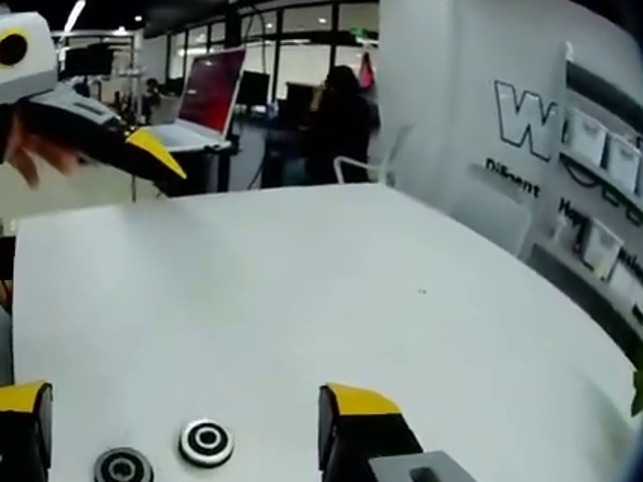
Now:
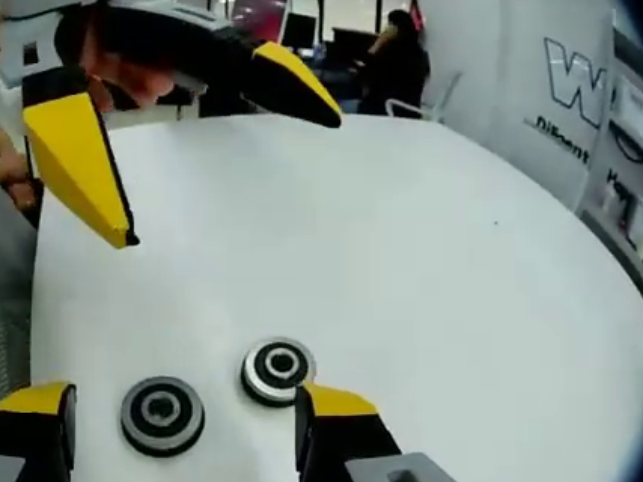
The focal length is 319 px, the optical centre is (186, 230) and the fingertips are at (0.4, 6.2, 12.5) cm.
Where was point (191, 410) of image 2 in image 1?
[143, 471]
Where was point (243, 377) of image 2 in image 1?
[180, 447]
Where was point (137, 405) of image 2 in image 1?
[105, 467]
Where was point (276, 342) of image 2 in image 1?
[204, 422]
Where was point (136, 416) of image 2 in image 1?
[104, 474]
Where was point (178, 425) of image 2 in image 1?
[134, 481]
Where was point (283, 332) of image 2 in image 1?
[211, 410]
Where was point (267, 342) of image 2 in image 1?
[197, 422]
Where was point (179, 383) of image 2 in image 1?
[134, 452]
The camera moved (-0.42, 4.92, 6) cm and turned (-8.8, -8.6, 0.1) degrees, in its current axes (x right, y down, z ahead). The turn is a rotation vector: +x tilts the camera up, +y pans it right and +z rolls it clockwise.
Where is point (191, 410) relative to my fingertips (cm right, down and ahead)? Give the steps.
Match in image 1: (143, 471)
Lens distortion: too large to triangulate
Depth by eye ≈ 13.9 cm
Right of the camera ≈ 0.3 cm
Down from the camera ≈ 8.8 cm
From the fingertips = (right, down, depth) - fingertips = (0.3, 8.8, 13.9) - (0.4, 6.2, 12.5) = (-0.1, 2.6, 1.4) cm
Is that point where the fingertips would close? no
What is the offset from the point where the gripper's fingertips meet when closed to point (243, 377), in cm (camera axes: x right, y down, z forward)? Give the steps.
Match in image 1: (180, 447)
Lens distortion: too large to triangulate
Depth by eye ≈ 16.5 cm
Right of the camera ≈ 3.2 cm
Down from the camera ≈ 8.3 cm
From the fingertips = (right, down, depth) - fingertips = (3.2, 8.3, 16.5) - (0.4, 6.2, 12.5) = (2.8, 2.1, 4.0) cm
Is that point where the fingertips would close? no
